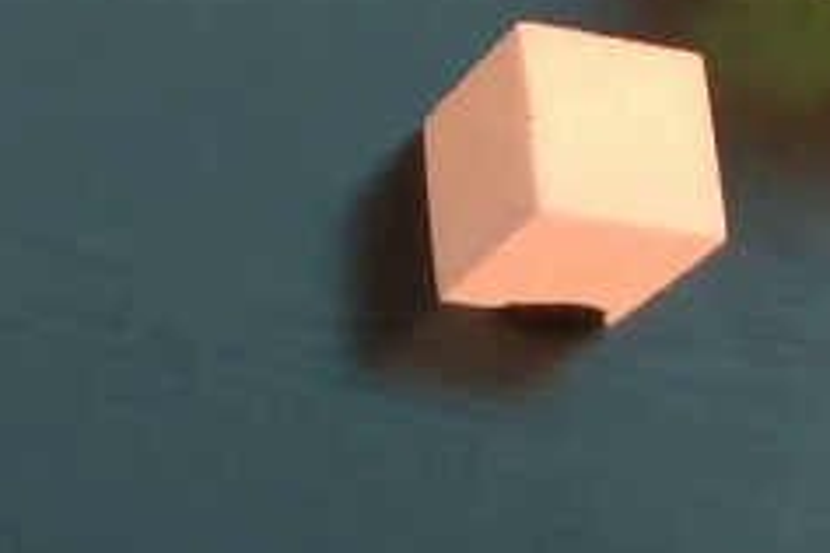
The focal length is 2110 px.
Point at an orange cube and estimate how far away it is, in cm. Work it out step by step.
Location: (569, 152)
Endpoints: (429, 171), (716, 171)
Size in pixels = 716 - 429 = 287 px
True size: about 5.0 cm
Depth = focal length * true size / size in pixels = 2110 * 5.0 / 287 = 36.8 cm
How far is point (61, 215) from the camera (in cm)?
34.8
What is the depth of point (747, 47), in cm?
42.7
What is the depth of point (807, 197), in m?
0.419
